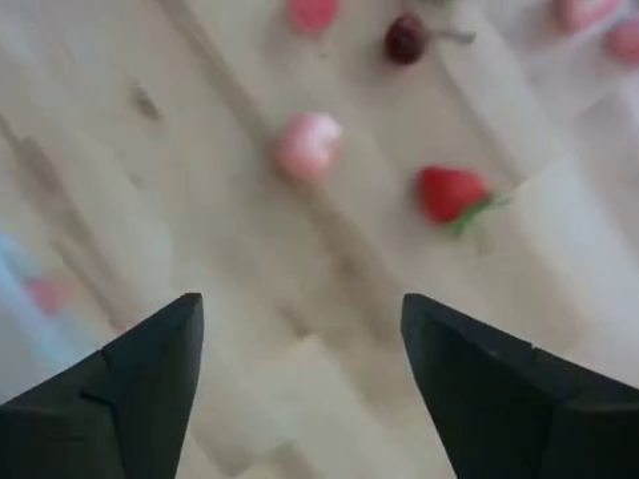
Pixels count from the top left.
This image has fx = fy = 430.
Q: Give me the direct distance from the red strawberry at <454, 194> to the small dark berry at <406, 37>. Report lengths in centimetres.
A: about 8.8 centimeters
Q: Please work out how wide the red strawberry at <454, 194> is. Report lengths in centimetres.
A: about 3.4 centimeters
Q: Find the distance between the red strawberry at <454, 194> and the camera. Report lengths in centimetres.
A: about 23.2 centimeters
Q: So how far away from us is the small dark berry at <406, 37> in this picture, in centimetres?
A: about 22.9 centimeters
